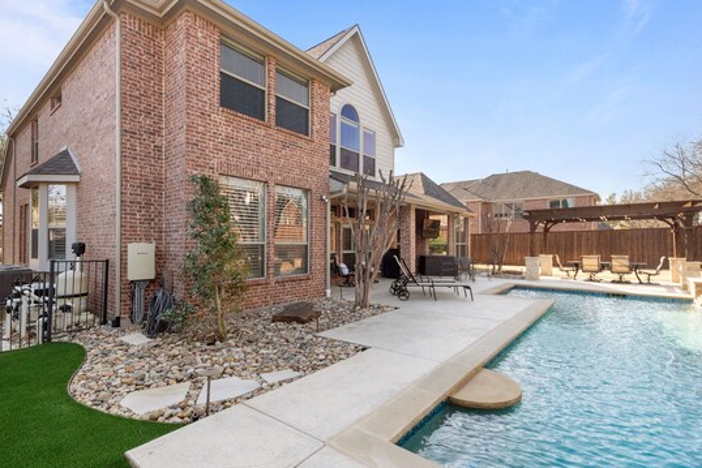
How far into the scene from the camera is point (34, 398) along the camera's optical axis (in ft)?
10.7

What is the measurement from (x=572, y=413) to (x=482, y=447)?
135 centimetres

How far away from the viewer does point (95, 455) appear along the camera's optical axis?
2.34 metres

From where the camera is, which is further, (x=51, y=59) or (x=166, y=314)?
(x=51, y=59)

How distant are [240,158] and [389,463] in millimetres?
6202

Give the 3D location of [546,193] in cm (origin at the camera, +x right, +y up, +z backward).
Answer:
(1679, 344, -3098)

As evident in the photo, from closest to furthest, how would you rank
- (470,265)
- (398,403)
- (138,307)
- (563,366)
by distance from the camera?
(398,403), (563,366), (138,307), (470,265)

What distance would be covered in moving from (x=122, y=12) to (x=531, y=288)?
1424cm

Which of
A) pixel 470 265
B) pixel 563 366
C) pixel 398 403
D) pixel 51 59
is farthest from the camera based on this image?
pixel 470 265

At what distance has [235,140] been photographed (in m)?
6.95

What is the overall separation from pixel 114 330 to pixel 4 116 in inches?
844

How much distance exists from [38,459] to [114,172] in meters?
5.25

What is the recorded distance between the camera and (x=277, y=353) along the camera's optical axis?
481 centimetres

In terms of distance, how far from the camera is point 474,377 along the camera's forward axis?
170 inches

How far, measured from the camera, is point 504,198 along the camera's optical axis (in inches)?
1264

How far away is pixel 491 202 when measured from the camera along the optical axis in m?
32.2

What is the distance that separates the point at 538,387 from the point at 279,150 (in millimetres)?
6594

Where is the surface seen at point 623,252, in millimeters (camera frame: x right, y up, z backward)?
(14692, -1042, -19581)

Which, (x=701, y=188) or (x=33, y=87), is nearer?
(x=33, y=87)

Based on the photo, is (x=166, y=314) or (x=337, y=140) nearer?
(x=166, y=314)

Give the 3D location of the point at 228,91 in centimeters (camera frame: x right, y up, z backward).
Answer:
(-257, 295, -702)

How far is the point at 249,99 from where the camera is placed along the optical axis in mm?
7432

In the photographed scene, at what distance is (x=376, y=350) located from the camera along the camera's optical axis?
505 cm
